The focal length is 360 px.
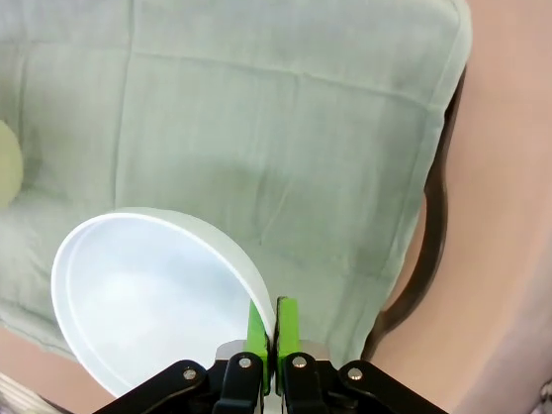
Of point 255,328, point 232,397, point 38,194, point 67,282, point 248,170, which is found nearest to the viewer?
point 232,397

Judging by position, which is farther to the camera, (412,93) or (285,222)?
(285,222)

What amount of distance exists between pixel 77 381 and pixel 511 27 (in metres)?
0.489

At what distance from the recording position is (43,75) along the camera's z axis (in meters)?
0.210

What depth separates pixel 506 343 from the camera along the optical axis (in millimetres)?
1226

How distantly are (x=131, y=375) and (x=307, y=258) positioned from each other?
0.128m

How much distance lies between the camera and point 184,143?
21.6 cm

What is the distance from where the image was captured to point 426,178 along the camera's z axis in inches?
7.45

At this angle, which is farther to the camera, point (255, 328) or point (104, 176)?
point (104, 176)

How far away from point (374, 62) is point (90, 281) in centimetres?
18.5

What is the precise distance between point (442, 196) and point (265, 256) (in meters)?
0.116

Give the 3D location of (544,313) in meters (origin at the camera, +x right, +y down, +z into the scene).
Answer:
(1.134, 0.431, 1.167)

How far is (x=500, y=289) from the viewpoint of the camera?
226 mm

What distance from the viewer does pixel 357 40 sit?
0.179 meters

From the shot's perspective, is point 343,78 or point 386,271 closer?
point 343,78

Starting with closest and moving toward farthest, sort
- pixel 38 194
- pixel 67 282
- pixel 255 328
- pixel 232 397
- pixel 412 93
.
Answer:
1. pixel 232 397
2. pixel 255 328
3. pixel 67 282
4. pixel 412 93
5. pixel 38 194

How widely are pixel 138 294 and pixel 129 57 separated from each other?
0.144 m

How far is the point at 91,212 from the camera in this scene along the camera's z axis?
23.9cm

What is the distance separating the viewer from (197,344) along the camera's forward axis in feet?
0.537

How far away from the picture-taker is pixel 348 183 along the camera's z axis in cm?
21.1

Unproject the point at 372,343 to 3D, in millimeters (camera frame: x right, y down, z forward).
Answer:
(64, 89, 219)

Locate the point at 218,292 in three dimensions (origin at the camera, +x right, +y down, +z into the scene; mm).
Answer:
(-25, 37, 153)

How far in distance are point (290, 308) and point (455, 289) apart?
6.17 inches
